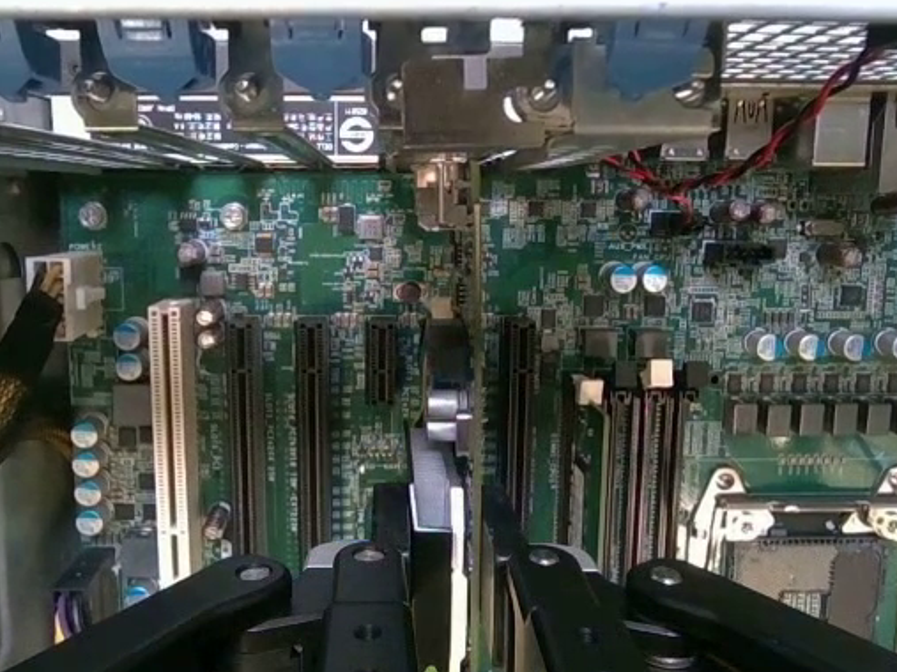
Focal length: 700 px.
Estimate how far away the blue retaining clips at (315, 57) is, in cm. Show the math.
Real size ≈ 1.2 cm
Endpoints: (273, 57), (370, 57)
Size in the image = 370 - 273 = 97 px
Depth = focal length * real size / size in the image = 700 * 1.2 / 97 = 8.7 cm
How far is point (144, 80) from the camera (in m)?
0.085
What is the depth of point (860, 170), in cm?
18.2
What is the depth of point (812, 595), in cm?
22.0
